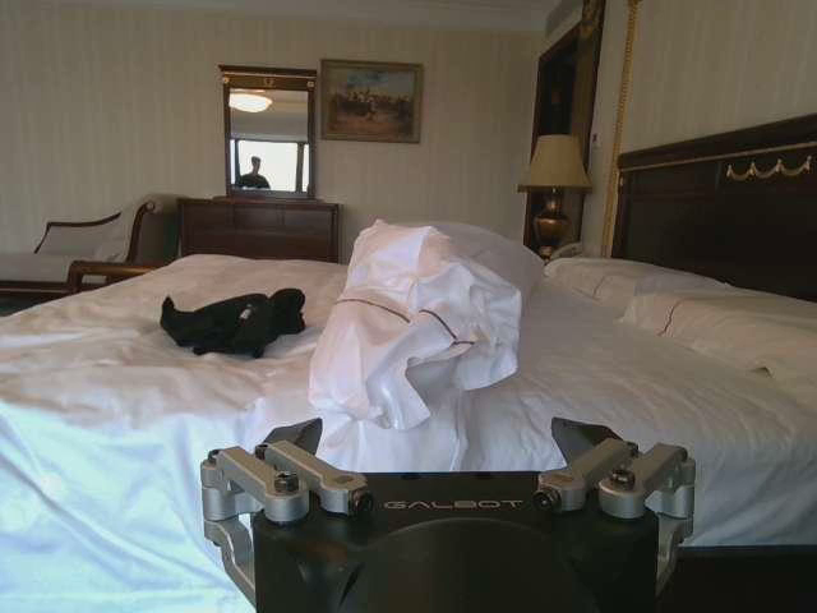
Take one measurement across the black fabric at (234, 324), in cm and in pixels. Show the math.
True span ≈ 27.0 cm
Edge pixels: (165, 330), (303, 320)
Span in pixels = √((303 − 165)² + (330 − 320)²) = 138 px
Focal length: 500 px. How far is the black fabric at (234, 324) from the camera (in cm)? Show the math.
Depth = focal length × true span ÷ span in pixels = 500 × 27.0 ÷ 138 = 97.8 cm
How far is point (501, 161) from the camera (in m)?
4.23
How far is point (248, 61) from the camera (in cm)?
391.7
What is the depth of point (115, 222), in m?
3.83
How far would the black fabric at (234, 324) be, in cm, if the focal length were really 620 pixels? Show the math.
Depth = focal length × true span ÷ span in pixels = 620 × 27.0 ÷ 138 = 121.3 cm
